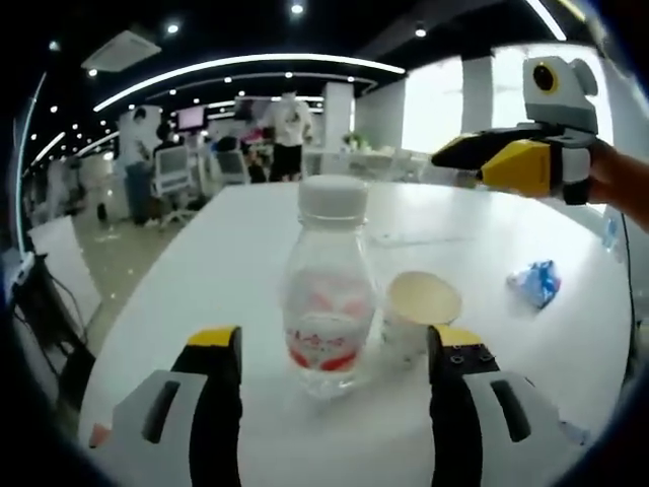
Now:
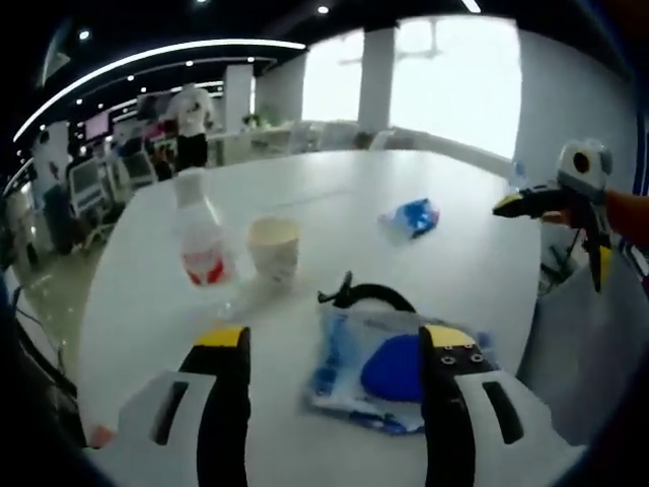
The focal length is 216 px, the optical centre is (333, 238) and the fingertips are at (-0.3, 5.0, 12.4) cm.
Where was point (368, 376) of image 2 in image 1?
out of view
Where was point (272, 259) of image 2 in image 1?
[415, 336]
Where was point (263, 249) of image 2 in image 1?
[406, 320]
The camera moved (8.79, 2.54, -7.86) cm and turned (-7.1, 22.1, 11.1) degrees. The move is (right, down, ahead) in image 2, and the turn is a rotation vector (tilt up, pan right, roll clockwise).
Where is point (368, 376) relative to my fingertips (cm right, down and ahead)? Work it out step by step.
Match in image 1: out of view, so can't triangulate
Depth ≈ 17.0 cm
Right of the camera ≈ 3.3 cm
Down from the camera ≈ 12.9 cm
From the fingertips = (right, down, depth) − fingertips = (3.3, 12.9, 17.0) − (-0.3, 5.0, 12.4) = (3.6, 7.9, 4.6) cm
Would closing now pinch that exact spot? no
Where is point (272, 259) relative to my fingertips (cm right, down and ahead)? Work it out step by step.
Match in image 1: (415, 336)
Lens distortion: too large to triangulate
Depth ≈ 25.1 cm
Right of the camera ≈ -7.3 cm
Down from the camera ≈ 2.5 cm
From the fingertips = (right, down, depth) − fingertips = (-7.3, 2.5, 25.1) − (-0.3, 5.0, 12.4) = (-7.0, -2.5, 12.7) cm
Would closing now pinch that exact spot? no
